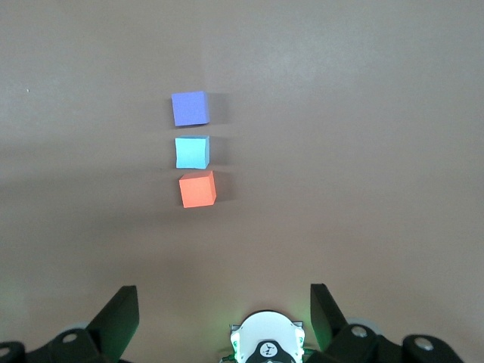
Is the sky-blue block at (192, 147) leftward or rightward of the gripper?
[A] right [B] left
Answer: [B]
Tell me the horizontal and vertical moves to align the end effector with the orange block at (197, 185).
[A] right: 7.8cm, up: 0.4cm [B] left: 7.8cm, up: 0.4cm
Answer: [B]
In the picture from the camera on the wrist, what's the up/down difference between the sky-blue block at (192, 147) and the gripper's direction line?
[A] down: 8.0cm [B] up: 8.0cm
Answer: [B]
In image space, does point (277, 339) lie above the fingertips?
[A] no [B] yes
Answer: [A]
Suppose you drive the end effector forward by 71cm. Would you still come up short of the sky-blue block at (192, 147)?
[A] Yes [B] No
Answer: [B]
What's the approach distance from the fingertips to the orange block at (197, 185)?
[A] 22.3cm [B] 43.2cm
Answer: [B]
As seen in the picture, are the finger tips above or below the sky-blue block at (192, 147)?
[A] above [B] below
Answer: [B]
